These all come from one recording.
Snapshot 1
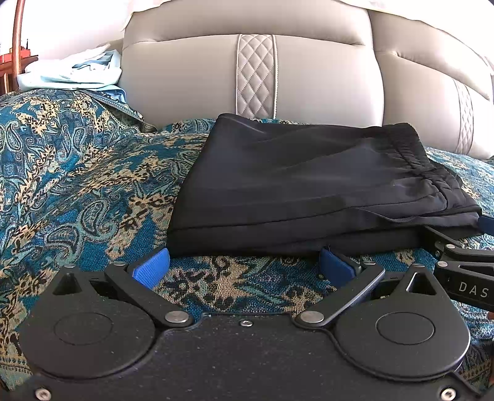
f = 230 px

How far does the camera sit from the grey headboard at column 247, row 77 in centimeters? 45.3
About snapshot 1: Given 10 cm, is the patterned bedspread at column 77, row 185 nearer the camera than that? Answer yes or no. No
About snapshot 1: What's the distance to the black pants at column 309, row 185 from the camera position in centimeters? 18.2
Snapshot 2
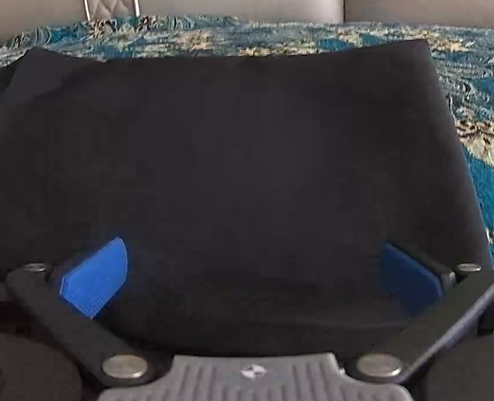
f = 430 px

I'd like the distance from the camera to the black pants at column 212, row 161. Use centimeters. 22.0
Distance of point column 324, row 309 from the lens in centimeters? 15.7
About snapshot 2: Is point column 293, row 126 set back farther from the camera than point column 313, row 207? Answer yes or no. Yes
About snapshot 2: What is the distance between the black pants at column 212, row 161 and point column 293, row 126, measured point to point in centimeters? 4.9
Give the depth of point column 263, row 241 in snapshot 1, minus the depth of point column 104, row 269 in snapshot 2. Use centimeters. 3.5
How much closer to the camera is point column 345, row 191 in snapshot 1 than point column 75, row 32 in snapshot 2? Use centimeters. 40.2
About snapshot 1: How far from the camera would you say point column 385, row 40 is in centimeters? 46.1
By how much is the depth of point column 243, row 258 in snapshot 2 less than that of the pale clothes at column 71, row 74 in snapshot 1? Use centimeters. 18.6
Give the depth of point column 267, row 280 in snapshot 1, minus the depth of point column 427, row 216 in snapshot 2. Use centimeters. -3.9
